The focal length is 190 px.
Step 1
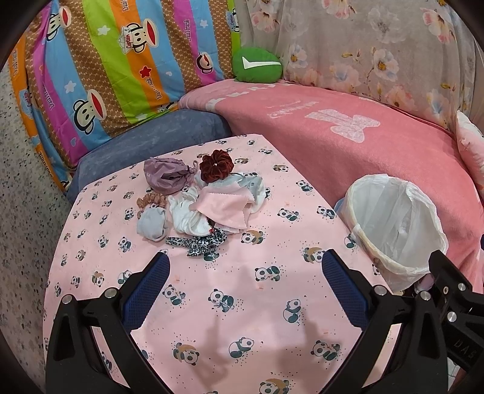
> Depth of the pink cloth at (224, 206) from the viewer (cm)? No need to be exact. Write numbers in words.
twenty-eight centimetres
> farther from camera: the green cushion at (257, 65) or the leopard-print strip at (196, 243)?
the green cushion
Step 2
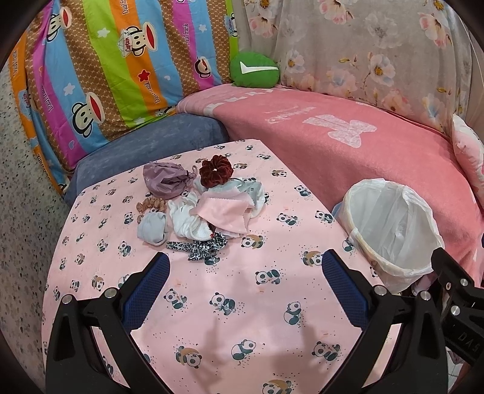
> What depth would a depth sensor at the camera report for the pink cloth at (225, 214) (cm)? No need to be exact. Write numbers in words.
twenty-eight centimetres
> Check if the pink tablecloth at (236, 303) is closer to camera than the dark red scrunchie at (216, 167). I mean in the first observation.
yes
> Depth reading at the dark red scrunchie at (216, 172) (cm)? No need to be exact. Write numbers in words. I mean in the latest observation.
thirty-three centimetres
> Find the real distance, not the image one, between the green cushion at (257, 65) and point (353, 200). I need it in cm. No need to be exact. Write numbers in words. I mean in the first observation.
one hundred thirteen centimetres
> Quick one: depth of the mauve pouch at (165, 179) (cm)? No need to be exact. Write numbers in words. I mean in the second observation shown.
thirty-six centimetres
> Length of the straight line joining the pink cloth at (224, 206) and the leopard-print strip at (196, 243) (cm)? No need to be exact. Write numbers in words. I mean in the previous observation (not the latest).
seven centimetres
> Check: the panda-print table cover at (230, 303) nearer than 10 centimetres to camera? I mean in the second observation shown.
no
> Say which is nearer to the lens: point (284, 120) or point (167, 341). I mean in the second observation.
point (167, 341)
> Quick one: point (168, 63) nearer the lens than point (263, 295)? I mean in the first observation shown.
no
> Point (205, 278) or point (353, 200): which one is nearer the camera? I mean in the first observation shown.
point (205, 278)
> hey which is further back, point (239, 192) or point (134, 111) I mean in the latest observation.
point (134, 111)
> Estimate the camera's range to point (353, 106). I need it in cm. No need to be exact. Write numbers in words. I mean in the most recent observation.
seventy-four centimetres
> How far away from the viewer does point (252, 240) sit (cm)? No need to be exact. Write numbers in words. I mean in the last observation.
thirty centimetres
